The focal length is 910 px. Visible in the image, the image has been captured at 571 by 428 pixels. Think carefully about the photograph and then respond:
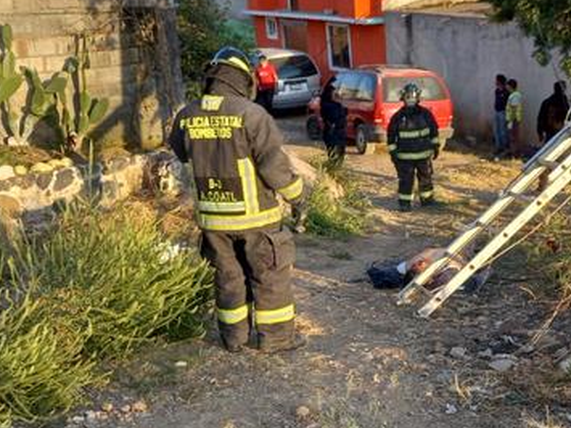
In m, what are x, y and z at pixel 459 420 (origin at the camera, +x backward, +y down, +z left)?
(-5.00, 1.16, -0.98)

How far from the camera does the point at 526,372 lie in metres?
5.48

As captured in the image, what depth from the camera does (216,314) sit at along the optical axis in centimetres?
601

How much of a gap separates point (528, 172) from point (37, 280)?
3.66 m

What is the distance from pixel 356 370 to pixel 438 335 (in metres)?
0.92

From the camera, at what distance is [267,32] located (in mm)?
29847

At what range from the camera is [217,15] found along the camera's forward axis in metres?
16.9

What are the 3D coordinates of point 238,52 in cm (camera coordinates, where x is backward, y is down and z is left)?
(-605, -106, 30)

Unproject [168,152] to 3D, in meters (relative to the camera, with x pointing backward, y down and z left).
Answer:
(-10.96, -0.73, 1.37)

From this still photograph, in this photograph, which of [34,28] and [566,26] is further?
[34,28]

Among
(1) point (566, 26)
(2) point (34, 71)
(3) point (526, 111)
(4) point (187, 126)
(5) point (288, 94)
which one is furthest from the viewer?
(5) point (288, 94)

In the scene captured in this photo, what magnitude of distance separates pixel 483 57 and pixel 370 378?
47.8 ft

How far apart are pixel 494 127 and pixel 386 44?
601 centimetres

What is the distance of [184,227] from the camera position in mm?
8555

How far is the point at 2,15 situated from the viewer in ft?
41.1

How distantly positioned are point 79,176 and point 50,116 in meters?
2.70

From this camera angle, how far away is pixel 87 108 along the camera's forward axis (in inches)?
480

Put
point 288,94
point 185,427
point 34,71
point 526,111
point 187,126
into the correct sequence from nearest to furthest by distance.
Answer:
point 185,427 → point 187,126 → point 34,71 → point 526,111 → point 288,94

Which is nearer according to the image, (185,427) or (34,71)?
(185,427)

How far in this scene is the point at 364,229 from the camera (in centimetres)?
994

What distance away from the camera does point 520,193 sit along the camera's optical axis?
22.7ft

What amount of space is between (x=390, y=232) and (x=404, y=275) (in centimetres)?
248

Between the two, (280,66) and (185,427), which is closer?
(185,427)
